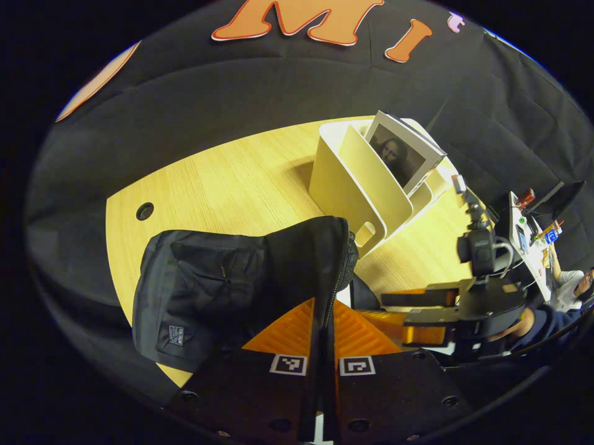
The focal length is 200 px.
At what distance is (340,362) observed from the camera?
6.1 cm

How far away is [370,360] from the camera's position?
58mm

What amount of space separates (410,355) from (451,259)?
0.469m

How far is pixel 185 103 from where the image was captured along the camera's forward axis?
0.394 meters

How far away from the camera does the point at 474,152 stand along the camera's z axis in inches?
24.19

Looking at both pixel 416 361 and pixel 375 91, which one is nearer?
pixel 416 361

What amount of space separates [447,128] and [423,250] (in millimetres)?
656

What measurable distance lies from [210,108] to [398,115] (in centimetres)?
67.1

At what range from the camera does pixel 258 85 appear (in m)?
0.450

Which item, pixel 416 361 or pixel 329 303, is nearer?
pixel 416 361

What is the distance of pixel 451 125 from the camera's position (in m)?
0.547

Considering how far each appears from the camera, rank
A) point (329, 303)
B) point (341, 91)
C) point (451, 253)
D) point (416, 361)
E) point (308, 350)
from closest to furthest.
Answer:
point (416, 361) → point (308, 350) → point (329, 303) → point (451, 253) → point (341, 91)

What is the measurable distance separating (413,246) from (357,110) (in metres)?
0.618

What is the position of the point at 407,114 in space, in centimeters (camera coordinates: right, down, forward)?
(41.3, -48.9, 57.6)

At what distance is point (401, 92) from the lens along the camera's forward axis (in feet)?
1.592

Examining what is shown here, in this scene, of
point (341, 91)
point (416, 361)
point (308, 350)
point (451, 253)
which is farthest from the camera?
point (341, 91)

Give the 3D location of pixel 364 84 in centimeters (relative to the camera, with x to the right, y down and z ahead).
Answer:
(21.3, -55.3, 50.0)

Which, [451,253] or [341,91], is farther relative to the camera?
[341,91]

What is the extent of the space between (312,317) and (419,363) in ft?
0.228

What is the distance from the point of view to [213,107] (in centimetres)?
46.1

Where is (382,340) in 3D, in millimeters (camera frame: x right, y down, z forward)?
(41, 68, 76)

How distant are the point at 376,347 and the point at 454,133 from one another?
3.184 feet

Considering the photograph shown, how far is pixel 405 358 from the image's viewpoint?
5.4 centimetres
